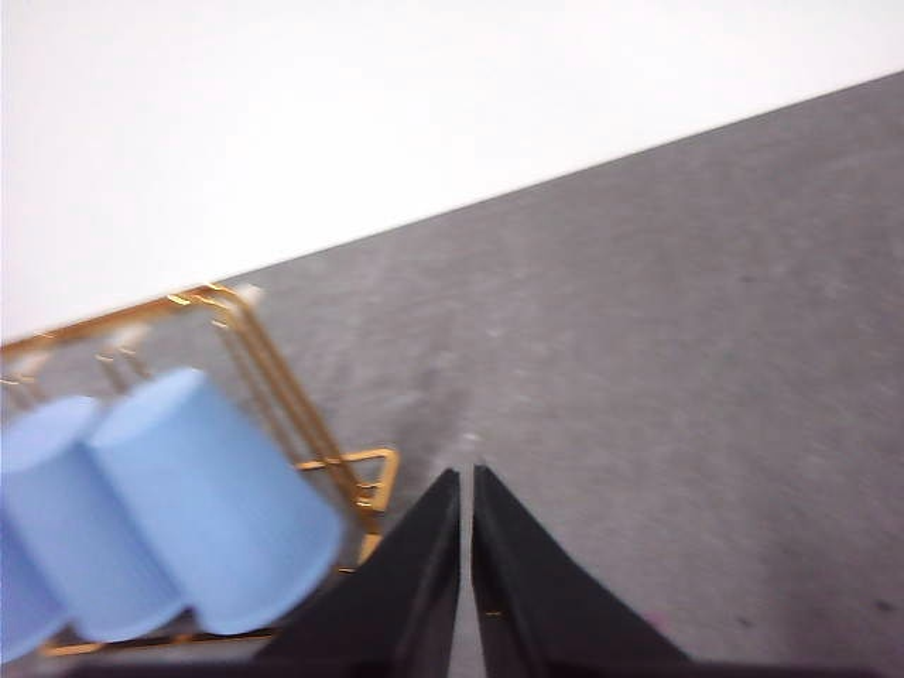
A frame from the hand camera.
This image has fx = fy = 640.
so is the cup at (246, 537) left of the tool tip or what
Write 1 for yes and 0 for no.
1

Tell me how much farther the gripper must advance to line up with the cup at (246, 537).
13.5 cm

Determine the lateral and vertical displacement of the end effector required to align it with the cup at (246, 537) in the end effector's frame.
left: 10.0 cm, then down: 11.9 cm

